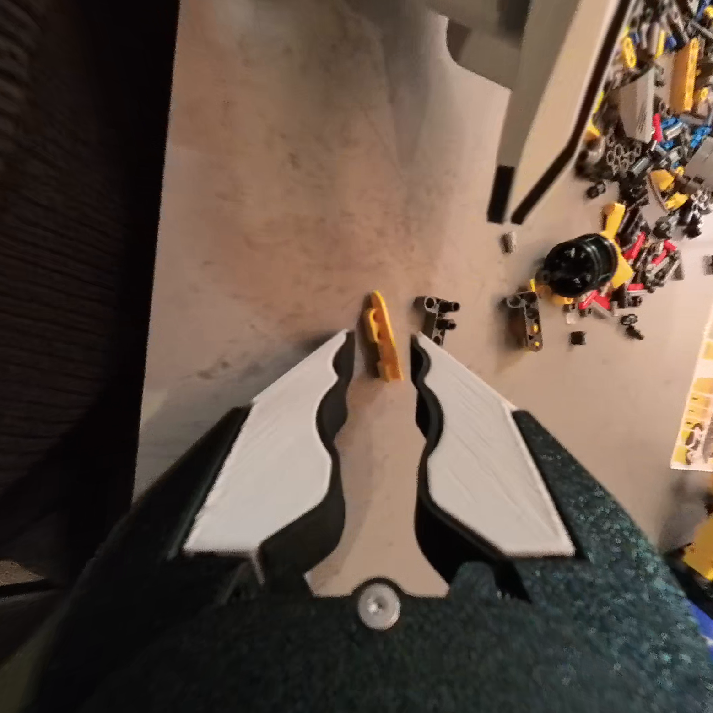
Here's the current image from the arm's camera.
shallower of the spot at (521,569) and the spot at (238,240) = spot at (521,569)
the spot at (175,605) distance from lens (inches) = 2.2
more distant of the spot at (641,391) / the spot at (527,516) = spot at (641,391)
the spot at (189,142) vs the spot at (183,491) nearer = spot at (183,491)
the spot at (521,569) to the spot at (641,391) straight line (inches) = 11.0
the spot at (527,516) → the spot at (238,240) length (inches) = 4.9
